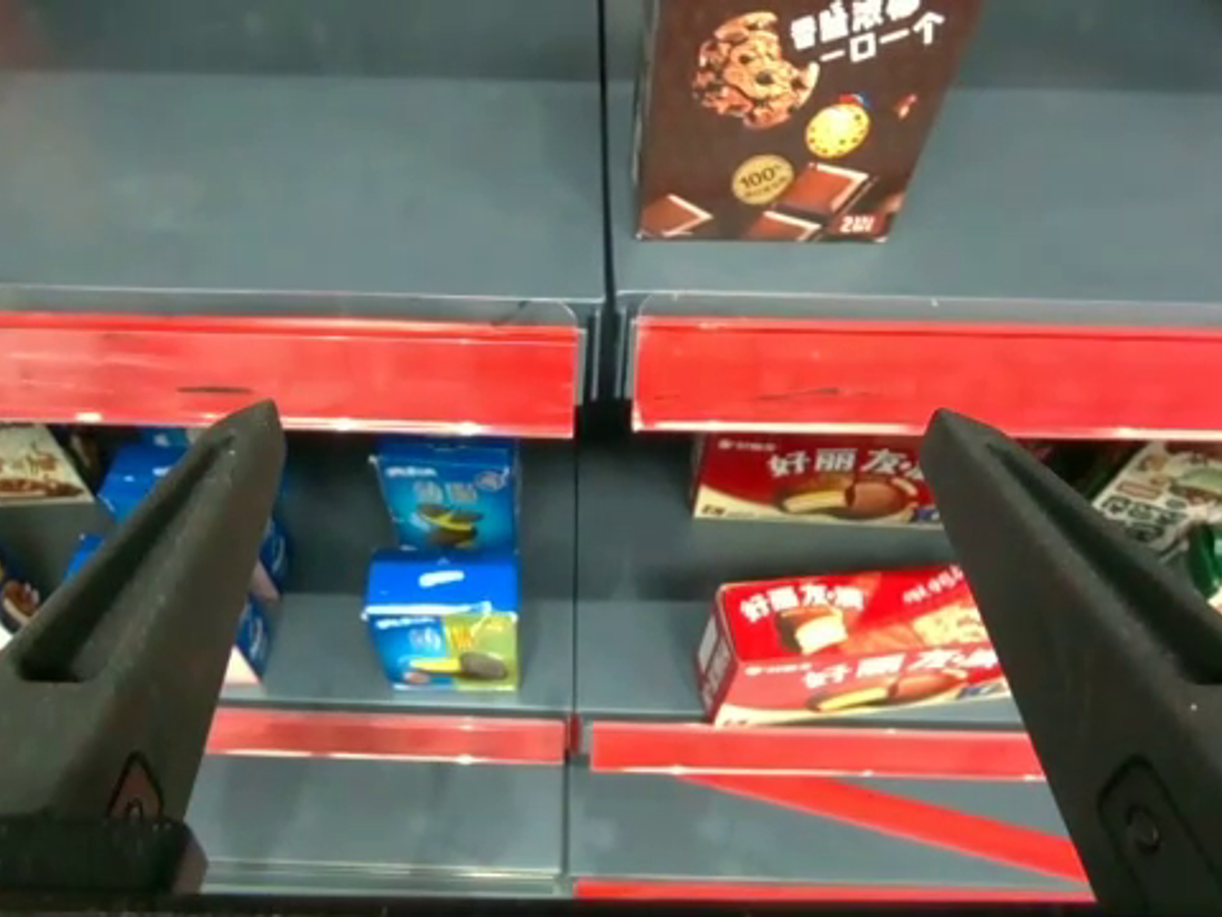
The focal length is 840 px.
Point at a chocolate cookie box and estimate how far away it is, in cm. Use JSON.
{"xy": [793, 87], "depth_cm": 25.4}
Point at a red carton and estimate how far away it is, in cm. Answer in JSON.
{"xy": [854, 640], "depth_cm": 52.1}
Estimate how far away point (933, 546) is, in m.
0.663
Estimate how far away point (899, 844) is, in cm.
84.6
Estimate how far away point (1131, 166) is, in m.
0.321
